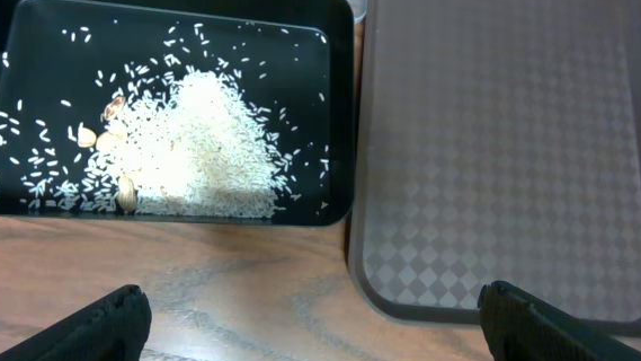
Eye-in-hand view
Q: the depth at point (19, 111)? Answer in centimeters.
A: 25.7 centimeters.
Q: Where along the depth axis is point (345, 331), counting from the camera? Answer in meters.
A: 0.277 meters.
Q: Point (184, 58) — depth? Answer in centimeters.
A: 28.9 centimeters.
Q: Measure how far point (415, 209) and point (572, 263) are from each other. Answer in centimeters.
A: 15.1 centimeters.
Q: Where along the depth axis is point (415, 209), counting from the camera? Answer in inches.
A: 11.9 inches.
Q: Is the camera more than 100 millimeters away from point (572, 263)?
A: Yes.
